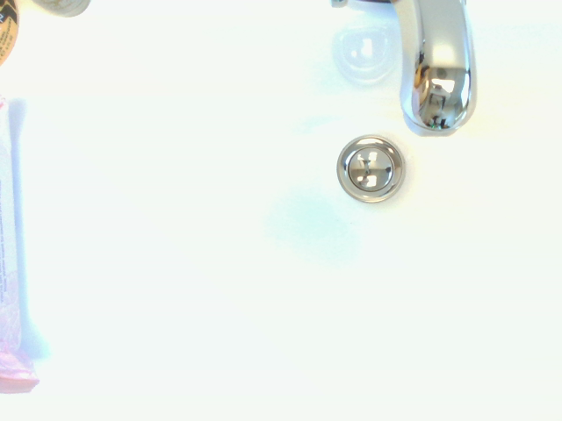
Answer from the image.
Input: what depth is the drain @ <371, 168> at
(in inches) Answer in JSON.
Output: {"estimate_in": 20}
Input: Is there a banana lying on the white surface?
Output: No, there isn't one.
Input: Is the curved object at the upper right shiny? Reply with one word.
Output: Yes
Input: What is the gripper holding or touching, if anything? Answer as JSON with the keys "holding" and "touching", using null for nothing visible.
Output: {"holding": null, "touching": null}
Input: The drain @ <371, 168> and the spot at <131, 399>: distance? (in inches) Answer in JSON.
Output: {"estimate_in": 13}
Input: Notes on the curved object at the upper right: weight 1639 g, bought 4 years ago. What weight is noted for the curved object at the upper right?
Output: 1639 g
